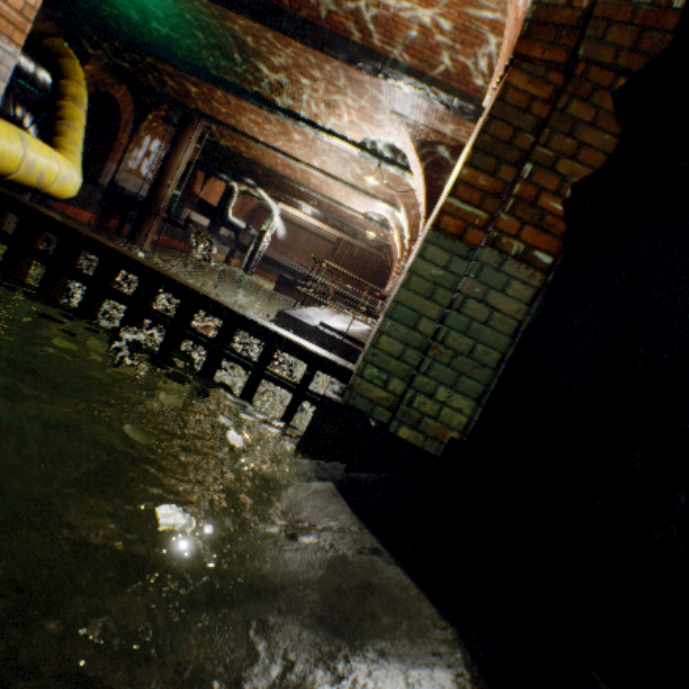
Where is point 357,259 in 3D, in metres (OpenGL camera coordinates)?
(0.91, 6.43, -37.39)

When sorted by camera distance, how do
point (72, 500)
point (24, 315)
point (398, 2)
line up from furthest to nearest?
point (398, 2)
point (24, 315)
point (72, 500)

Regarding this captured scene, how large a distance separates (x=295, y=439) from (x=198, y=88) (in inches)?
645

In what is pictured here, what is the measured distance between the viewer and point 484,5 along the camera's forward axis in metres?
5.96

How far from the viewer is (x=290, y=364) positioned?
571 centimetres

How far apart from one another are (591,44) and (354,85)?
846 centimetres

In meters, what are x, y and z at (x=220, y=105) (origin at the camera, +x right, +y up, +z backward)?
(-4.23, 8.08, -16.43)

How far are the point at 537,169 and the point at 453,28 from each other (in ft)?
16.9

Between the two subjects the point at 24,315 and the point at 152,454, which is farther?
the point at 24,315

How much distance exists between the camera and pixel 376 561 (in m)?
1.76

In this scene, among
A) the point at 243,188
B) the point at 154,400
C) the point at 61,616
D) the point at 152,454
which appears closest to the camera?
the point at 61,616

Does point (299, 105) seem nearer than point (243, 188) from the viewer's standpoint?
Yes

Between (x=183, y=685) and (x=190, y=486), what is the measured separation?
0.99 meters

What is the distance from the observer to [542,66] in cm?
267

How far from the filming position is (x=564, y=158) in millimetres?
2568

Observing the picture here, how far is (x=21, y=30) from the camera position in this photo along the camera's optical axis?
11.0 feet

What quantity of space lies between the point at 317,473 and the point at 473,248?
1.48m

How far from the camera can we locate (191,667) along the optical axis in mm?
1195

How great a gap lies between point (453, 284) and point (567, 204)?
679mm

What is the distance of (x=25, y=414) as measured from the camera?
2.23 m

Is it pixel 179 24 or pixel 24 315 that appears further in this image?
pixel 179 24

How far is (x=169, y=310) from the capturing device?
29.5 metres

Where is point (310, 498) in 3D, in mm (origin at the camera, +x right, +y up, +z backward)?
(-158, -691, -2279)
